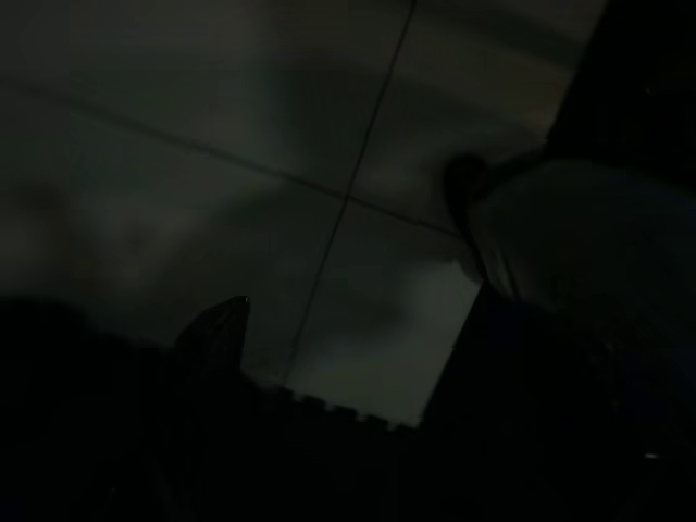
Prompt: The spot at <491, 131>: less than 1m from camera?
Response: yes

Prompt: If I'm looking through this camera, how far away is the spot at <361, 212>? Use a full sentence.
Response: Seen from the camera, the spot at <361, 212> lies at a depth of 0.586m.

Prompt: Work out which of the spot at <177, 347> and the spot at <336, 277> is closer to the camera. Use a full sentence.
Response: Of the spot at <177, 347> and the spot at <336, 277>, nearest the camera position is the spot at <177, 347>.

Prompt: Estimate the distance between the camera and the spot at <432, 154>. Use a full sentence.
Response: Seen from the camera, the spot at <432, 154> lies at a depth of 0.562m.

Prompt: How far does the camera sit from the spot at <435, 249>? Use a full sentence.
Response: The spot at <435, 249> has a depth from the camera of 0.597m.

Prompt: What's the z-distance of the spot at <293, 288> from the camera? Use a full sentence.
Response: The distance between the lens and the spot at <293, 288> is 0.620m.

